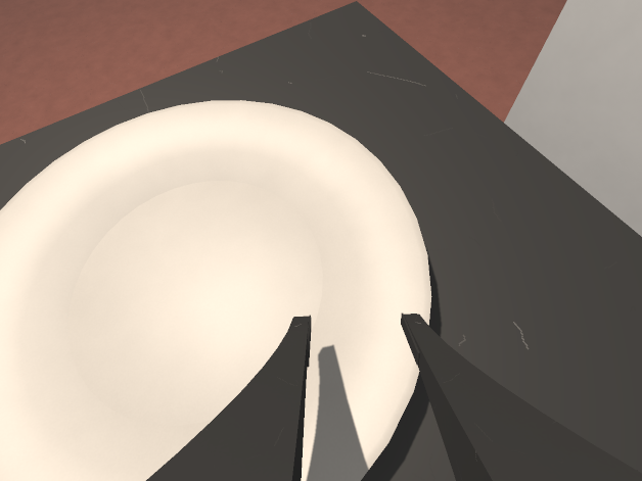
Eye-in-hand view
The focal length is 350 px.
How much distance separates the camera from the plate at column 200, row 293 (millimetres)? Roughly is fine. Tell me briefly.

Looks like 161mm.

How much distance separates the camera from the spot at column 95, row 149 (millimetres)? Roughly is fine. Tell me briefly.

Looks like 189mm.

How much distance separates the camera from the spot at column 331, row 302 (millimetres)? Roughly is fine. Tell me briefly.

Looks like 152mm.

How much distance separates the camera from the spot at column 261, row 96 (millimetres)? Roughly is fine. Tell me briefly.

Looks like 227mm.

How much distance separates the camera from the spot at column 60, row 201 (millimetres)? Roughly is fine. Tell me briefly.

Looks like 179mm.

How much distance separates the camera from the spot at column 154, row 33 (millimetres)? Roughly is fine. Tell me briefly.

Looks like 1494mm.

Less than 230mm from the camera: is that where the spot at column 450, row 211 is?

Yes.

